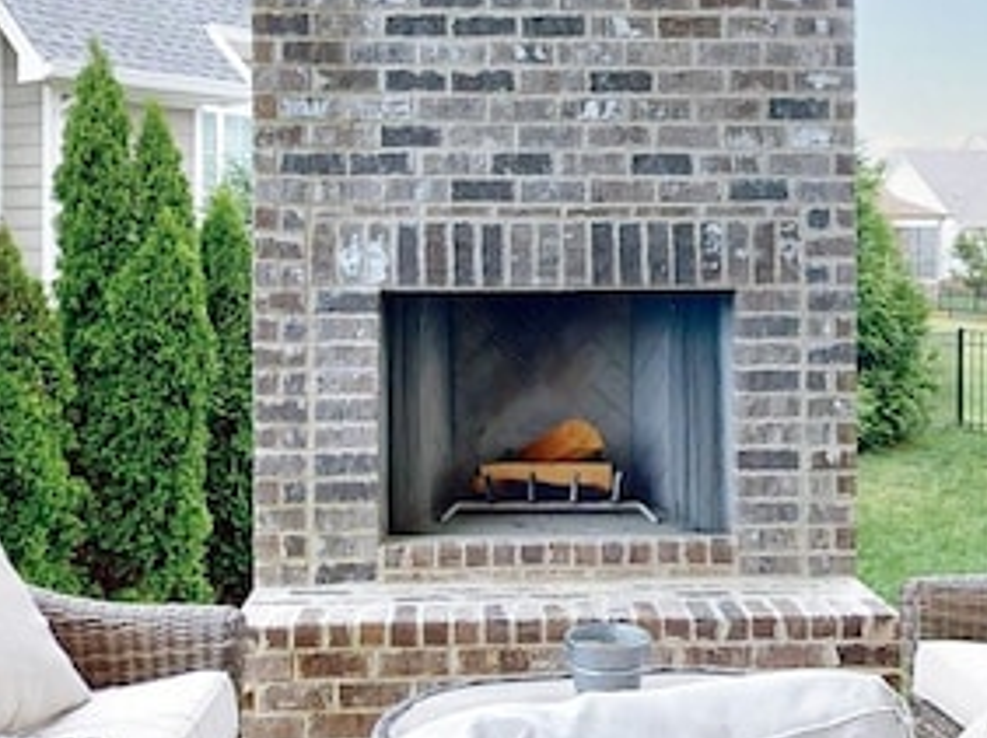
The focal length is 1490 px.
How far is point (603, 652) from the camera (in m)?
2.471
